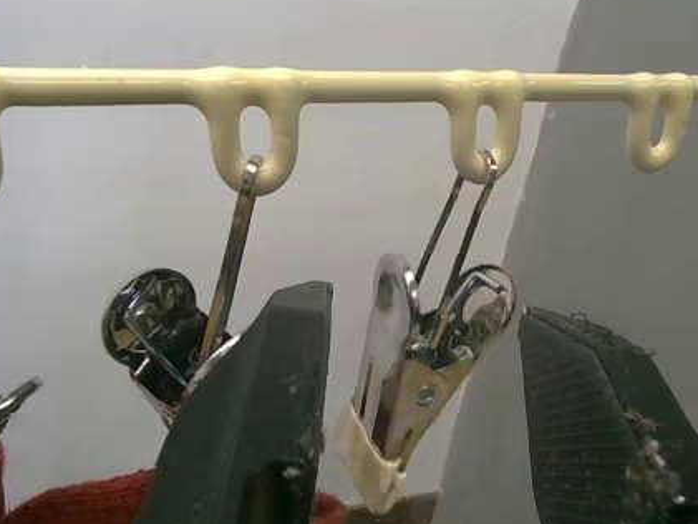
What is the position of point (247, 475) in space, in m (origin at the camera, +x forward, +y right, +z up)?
(0.063, -0.010, -0.021)

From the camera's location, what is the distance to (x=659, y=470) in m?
0.063

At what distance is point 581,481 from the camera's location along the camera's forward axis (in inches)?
2.90

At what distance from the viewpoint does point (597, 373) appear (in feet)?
0.254

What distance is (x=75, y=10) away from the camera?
1.806ft

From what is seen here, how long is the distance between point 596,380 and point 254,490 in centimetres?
4.2

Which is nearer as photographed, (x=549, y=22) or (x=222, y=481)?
(x=222, y=481)

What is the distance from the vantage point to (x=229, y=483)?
0.062 m

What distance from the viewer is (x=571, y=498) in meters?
0.075

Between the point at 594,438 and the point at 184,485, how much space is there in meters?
0.045

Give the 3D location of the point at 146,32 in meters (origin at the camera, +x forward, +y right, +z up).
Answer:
(0.580, -0.177, 0.201)

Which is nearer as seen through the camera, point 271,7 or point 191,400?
point 191,400

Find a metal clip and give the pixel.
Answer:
(405, 382)

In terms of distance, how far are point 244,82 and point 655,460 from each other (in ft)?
0.257

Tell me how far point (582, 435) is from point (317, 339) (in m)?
0.034

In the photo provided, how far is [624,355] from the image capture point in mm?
81

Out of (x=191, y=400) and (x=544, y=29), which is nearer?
(x=191, y=400)

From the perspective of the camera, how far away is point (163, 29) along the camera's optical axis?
0.586 metres
